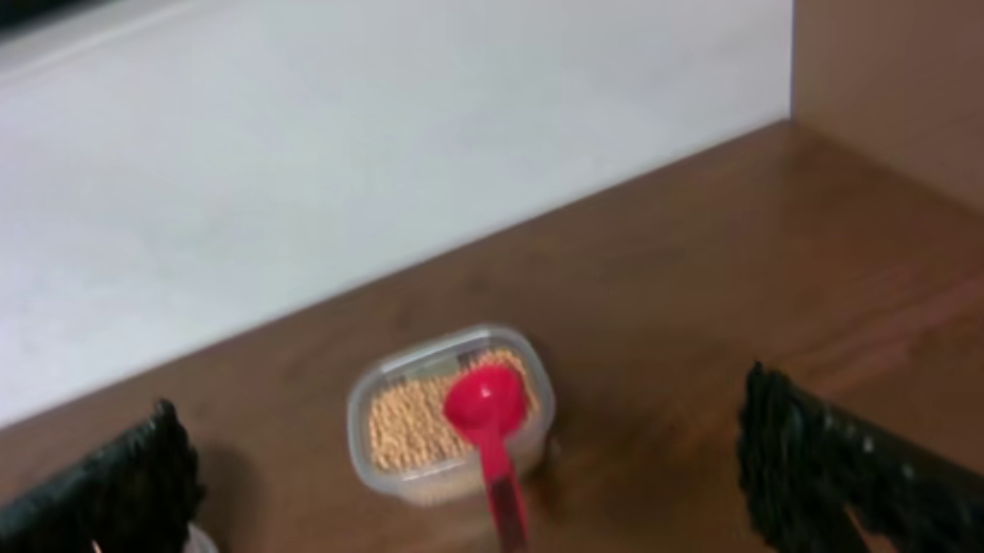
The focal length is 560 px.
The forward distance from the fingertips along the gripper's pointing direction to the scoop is 28.2cm.
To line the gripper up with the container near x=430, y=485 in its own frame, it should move 1.3cm to the left and 24.8cm down.
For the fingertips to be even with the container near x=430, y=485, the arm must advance 21.4cm.
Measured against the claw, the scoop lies right.
